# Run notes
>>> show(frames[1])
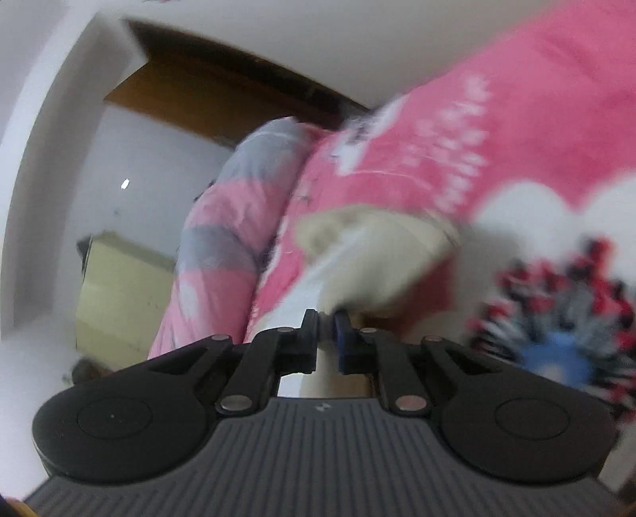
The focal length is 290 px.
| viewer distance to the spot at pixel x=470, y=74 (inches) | 9 |
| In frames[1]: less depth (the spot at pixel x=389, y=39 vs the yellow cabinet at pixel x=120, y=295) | spot at pixel x=389, y=39 |
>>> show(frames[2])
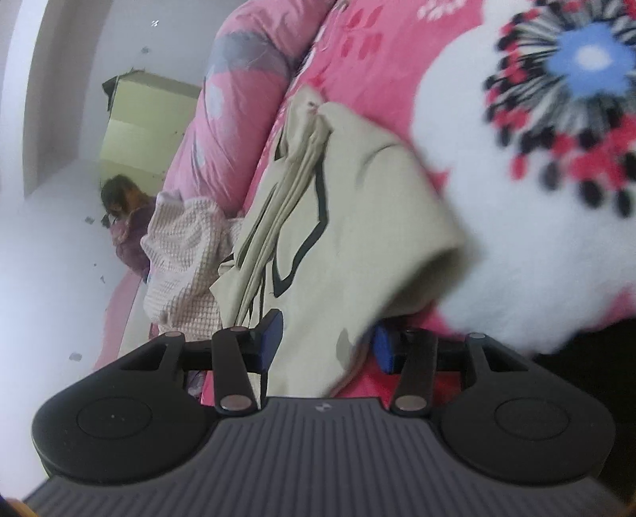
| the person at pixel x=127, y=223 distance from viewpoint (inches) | 43 |
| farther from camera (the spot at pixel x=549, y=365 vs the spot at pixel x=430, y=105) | spot at pixel x=430, y=105 |
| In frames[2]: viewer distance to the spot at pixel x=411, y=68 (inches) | 8 |
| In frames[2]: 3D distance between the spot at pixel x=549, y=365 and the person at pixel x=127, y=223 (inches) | 55 |
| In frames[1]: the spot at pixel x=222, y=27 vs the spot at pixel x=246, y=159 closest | spot at pixel x=246, y=159 |
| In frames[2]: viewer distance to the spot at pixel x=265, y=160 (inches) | 28 |
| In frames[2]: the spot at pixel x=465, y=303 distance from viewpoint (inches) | 4 |
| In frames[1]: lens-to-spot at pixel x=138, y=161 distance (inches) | 87 |
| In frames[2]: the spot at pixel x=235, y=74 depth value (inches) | 26 |
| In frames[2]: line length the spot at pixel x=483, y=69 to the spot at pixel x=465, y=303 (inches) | 5 |
